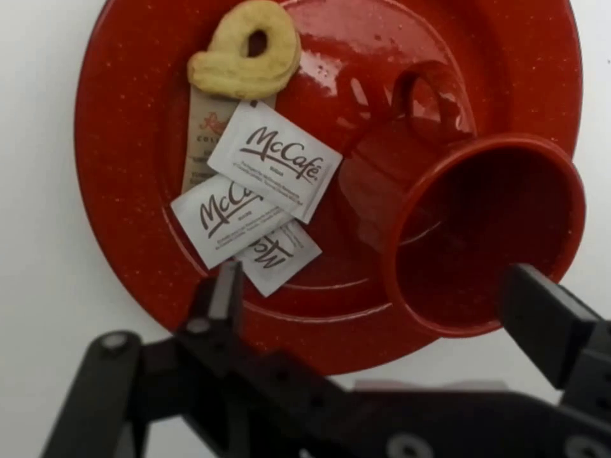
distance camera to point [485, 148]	189 millimeters.
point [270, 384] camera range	89 millimeters.
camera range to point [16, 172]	225 millimeters.
